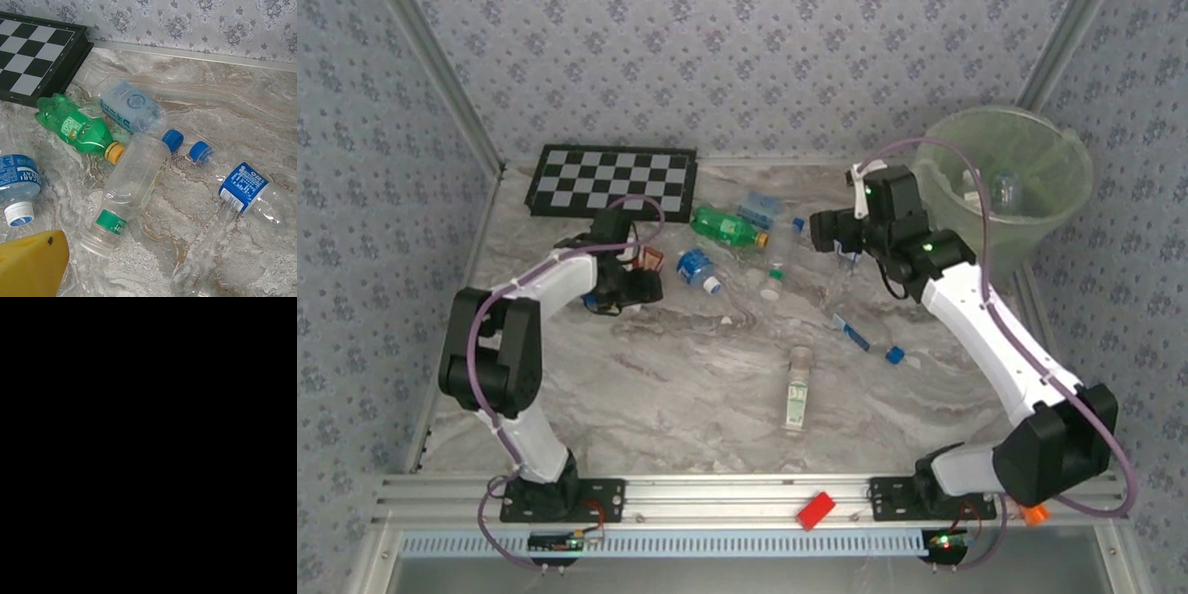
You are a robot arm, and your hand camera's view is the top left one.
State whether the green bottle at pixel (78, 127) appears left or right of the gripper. Left
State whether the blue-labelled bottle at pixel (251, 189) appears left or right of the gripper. Right
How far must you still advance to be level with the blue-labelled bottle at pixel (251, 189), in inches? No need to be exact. 7in
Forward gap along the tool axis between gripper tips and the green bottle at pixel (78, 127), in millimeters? 255mm
